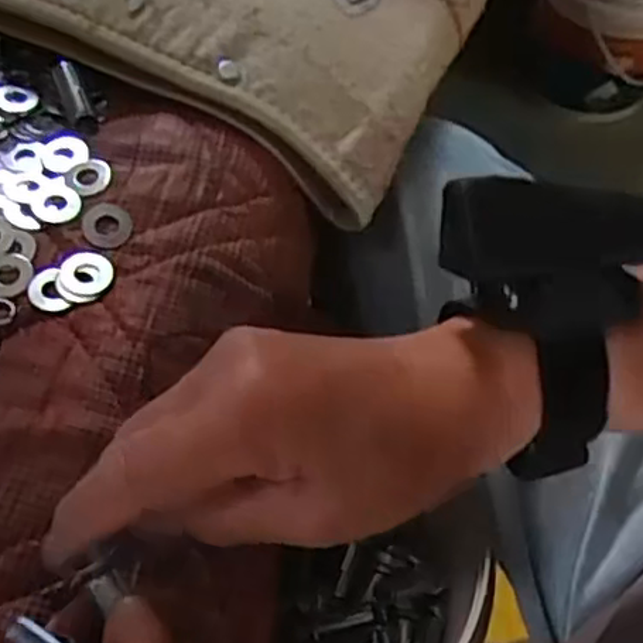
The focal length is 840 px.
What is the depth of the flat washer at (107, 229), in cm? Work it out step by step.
Edge pixels: (80, 226), (133, 226)
Real size ≈ 2.2 cm
Apparent size = 133 − 80 = 53 px
Depth = focal length × real size / apparent size = 840 × 2.2 / 53 = 34.9 cm
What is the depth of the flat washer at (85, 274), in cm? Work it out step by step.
Edge pixels: (57, 277), (114, 277)
Real size ≈ 2.3 cm
Apparent size = 114 − 57 = 57 px
Depth = focal length × real size / apparent size = 840 × 2.3 / 57 = 33.9 cm
